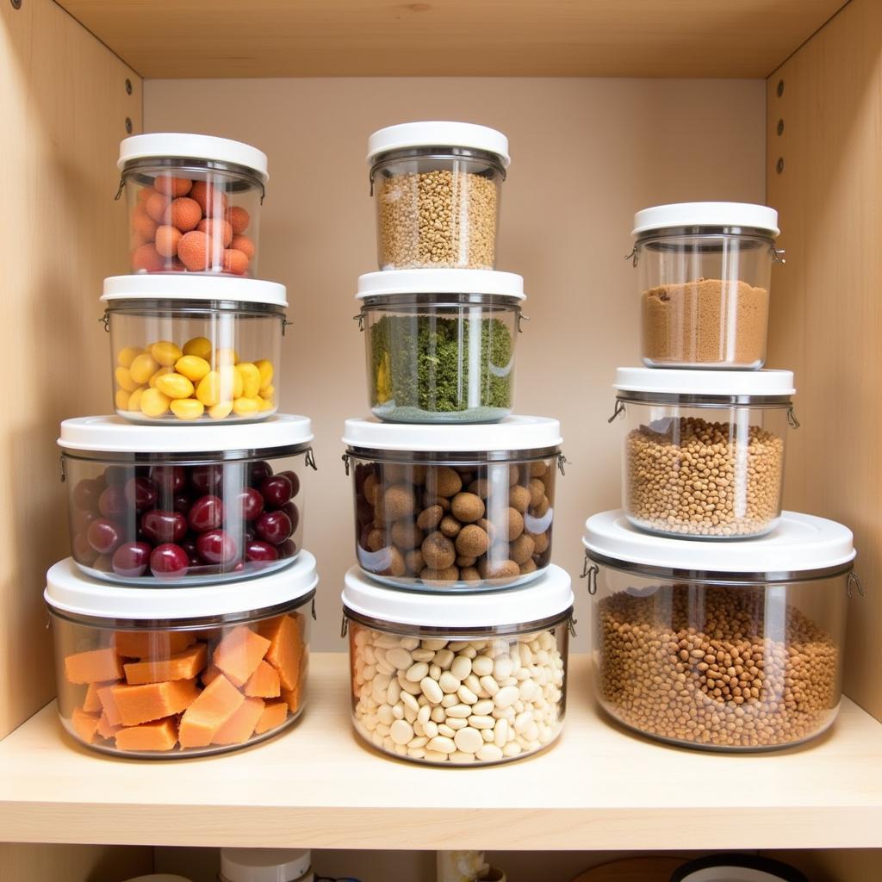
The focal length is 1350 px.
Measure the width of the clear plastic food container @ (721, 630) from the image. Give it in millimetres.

About 165 millimetres.

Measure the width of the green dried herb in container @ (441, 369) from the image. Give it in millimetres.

About 95 millimetres.

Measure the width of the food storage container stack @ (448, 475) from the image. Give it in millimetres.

About 141 millimetres.

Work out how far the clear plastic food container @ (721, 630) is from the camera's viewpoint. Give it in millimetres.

It's about 887 millimetres away.

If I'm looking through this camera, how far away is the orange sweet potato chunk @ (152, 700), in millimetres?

It's roughly 861 millimetres from the lens.

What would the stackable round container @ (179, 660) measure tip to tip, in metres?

Roughly 0.162 metres.

